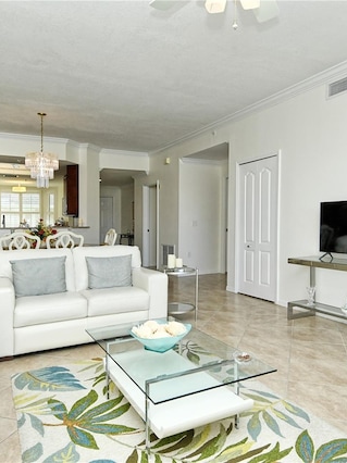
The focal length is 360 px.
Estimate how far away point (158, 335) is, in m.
2.12
